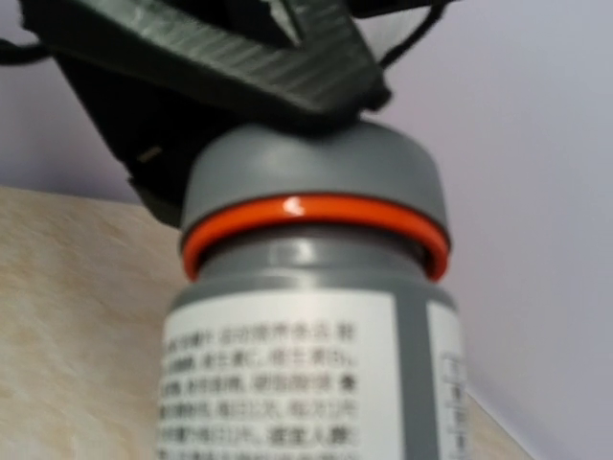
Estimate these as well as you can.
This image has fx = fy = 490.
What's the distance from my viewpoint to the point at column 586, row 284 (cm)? 57.3 centimeters
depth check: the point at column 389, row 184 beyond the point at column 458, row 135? no
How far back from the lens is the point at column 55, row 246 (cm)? 55.9 centimeters
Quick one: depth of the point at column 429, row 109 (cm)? 80.7 centimeters
